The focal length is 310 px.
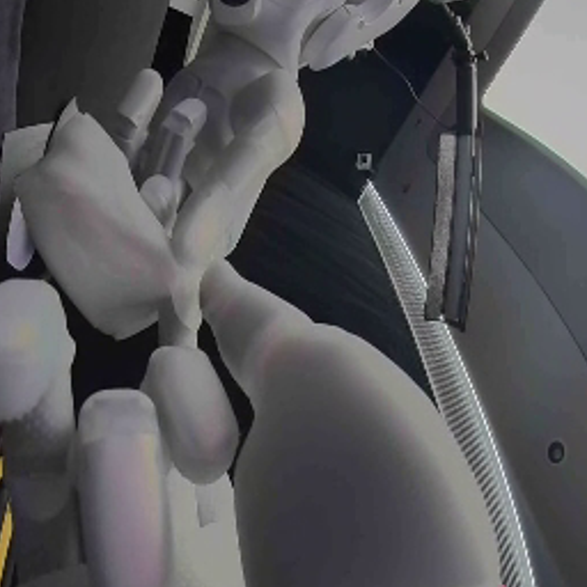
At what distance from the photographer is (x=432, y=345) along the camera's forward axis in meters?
1.532

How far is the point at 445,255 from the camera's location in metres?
0.676

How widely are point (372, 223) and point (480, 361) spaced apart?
1.173 meters

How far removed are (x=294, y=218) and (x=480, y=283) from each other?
1.009m

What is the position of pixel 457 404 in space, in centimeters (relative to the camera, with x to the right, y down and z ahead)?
(77.8, 37.7, 130.3)

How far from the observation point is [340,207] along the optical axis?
2195 mm

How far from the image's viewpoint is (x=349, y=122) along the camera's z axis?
2290 mm

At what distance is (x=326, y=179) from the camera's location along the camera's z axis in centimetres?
240.4

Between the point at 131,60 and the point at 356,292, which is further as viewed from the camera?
the point at 356,292

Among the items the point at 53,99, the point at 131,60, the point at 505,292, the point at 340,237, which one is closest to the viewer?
the point at 53,99

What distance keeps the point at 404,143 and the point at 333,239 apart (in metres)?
0.988

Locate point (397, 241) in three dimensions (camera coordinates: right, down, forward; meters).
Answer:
(0.676, -0.283, 1.983)

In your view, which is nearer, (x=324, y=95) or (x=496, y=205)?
(x=496, y=205)

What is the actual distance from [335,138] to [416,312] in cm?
125.7

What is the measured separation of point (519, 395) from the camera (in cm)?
110.4

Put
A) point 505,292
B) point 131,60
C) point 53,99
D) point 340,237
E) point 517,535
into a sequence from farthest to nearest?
point 340,237 > point 505,292 > point 517,535 > point 131,60 > point 53,99

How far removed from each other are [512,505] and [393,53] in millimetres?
2398

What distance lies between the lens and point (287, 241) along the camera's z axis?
154.6 cm

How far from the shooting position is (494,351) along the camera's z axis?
1.268 metres

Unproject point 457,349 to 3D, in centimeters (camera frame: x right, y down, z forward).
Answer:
(81.8, 18.8, 142.1)

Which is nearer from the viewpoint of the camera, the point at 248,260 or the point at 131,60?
the point at 131,60

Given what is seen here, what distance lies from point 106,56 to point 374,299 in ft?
5.016

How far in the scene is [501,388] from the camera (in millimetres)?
1187
